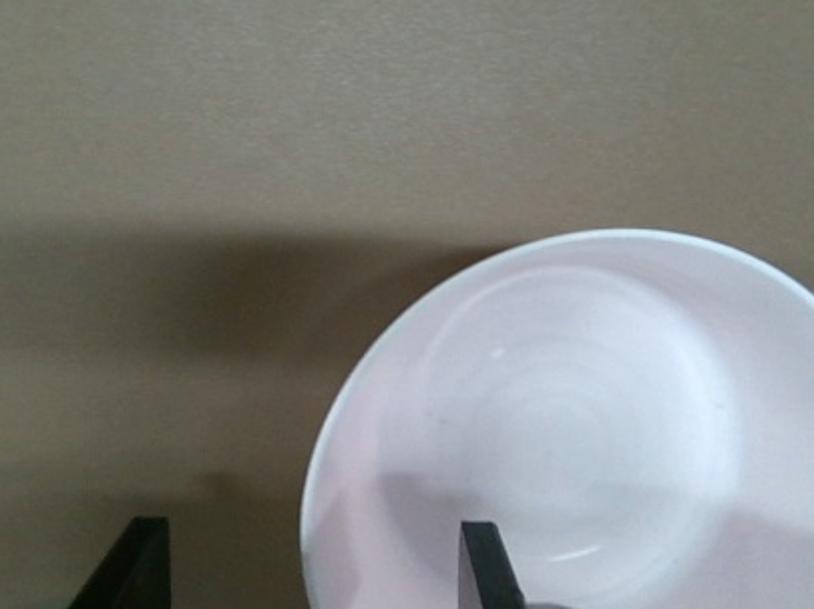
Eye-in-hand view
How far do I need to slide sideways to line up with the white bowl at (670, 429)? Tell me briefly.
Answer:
Maybe 8.7cm right.
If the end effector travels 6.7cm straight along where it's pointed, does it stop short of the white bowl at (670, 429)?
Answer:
no
